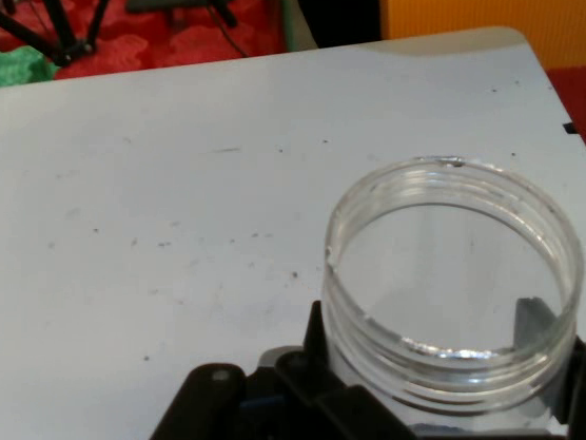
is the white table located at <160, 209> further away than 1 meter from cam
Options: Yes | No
No
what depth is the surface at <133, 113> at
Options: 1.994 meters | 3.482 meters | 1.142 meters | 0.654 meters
0.654 meters
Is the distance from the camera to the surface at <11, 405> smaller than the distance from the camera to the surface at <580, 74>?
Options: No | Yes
Yes
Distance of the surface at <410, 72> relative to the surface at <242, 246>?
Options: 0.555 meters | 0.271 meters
0.271 meters
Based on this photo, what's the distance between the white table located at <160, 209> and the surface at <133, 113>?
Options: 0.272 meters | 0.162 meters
0.162 meters
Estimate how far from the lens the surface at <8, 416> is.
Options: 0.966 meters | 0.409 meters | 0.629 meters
0.409 meters
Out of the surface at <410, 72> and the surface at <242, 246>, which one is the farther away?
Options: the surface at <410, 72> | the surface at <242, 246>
the surface at <410, 72>
